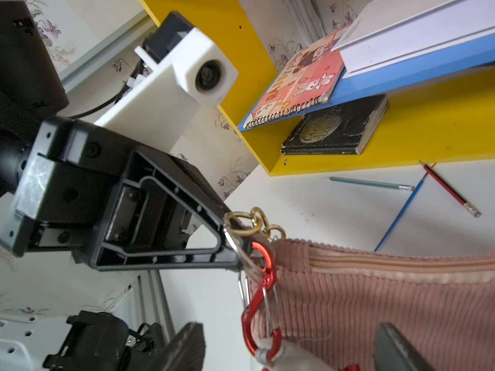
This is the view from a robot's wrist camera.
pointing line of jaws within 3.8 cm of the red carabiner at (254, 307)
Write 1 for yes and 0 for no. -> 1
